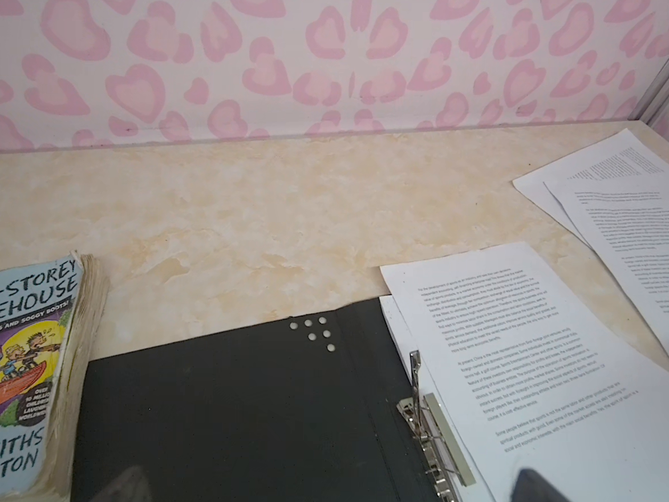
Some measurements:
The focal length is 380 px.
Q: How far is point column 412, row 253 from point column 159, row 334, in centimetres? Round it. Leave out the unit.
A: 29
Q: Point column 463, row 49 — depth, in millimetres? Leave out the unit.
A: 604
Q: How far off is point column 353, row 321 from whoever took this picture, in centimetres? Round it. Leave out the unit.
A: 39
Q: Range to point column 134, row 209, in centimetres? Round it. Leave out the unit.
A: 46
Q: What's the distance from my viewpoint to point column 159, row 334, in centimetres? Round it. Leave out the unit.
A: 36
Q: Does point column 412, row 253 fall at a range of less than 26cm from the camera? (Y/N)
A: N
